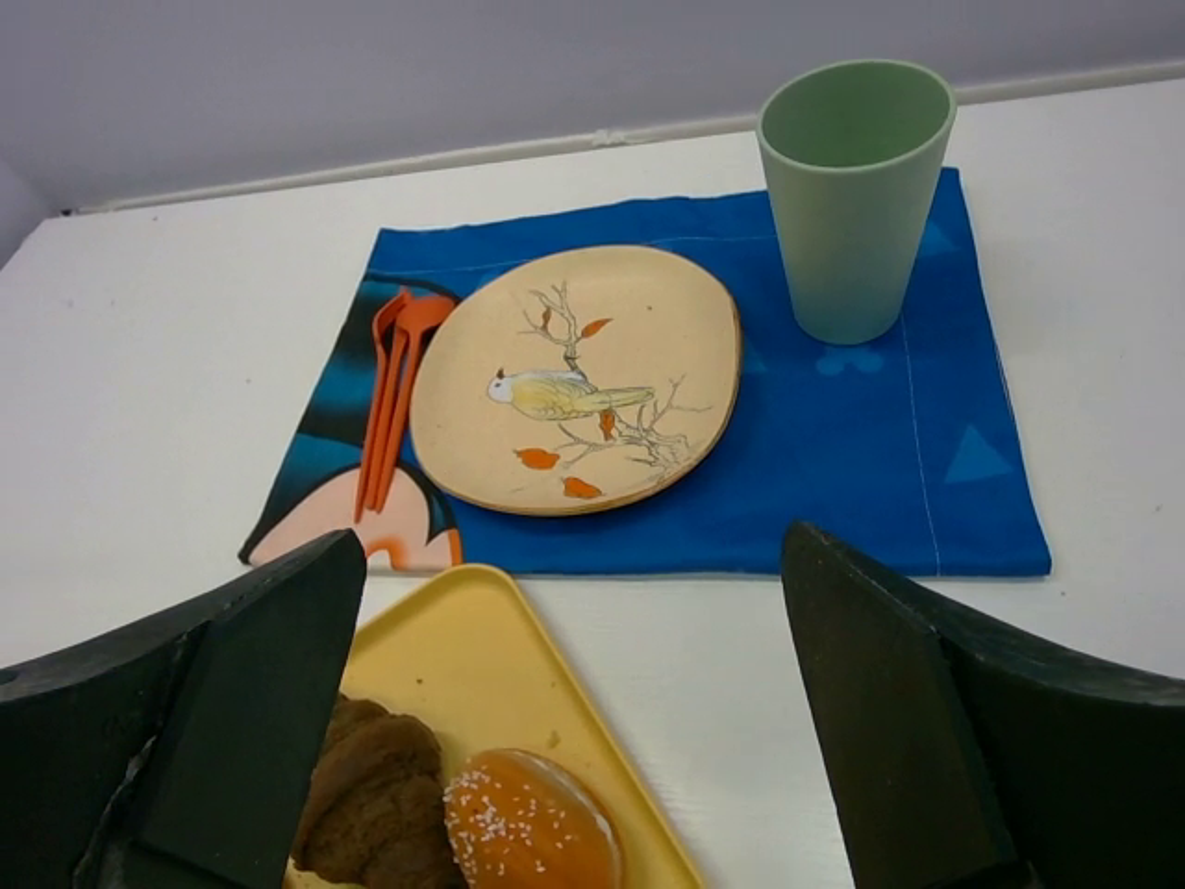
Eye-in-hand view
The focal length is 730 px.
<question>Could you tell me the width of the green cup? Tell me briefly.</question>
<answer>Best guess: 8.0 centimetres.</answer>
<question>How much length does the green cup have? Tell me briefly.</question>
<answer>About 13.6 centimetres.</answer>
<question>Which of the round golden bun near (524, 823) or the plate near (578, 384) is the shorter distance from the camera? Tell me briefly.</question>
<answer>That's the round golden bun.</answer>
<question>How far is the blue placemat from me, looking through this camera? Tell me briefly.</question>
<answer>About 37.1 centimetres.</answer>
